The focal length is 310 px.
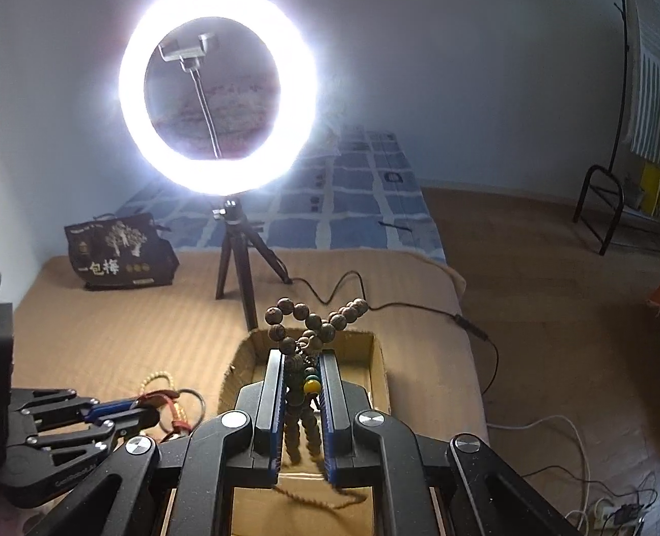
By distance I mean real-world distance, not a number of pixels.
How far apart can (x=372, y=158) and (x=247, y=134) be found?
88.0 cm

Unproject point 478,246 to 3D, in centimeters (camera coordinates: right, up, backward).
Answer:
(62.2, 9.2, -120.6)

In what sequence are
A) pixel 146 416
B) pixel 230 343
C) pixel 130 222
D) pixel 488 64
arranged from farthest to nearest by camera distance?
pixel 488 64, pixel 130 222, pixel 230 343, pixel 146 416

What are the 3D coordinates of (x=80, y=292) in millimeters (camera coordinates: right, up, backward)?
(-552, -51, -533)

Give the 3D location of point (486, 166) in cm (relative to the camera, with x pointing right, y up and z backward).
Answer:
(88.5, 56.7, -153.7)

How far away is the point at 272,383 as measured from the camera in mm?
95

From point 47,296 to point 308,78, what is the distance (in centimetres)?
74.7

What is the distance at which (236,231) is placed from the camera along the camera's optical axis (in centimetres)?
41.6

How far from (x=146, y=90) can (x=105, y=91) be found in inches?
31.46

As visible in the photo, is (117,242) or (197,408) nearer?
(197,408)

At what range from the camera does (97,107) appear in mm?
725

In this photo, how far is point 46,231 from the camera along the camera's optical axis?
59.6cm

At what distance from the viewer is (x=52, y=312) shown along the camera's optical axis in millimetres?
481

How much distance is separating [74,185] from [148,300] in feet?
1.825

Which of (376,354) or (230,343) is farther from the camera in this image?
(230,343)

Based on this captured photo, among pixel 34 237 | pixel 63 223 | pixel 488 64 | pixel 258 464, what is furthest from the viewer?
pixel 488 64

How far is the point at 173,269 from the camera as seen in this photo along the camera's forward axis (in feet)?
1.879

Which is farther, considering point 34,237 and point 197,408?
point 34,237

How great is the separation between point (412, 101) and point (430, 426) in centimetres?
150.1

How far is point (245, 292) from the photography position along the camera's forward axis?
44.2 centimetres

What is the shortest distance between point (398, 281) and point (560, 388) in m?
0.639

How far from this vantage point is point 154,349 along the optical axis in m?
0.430

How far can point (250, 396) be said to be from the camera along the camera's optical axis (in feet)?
0.293
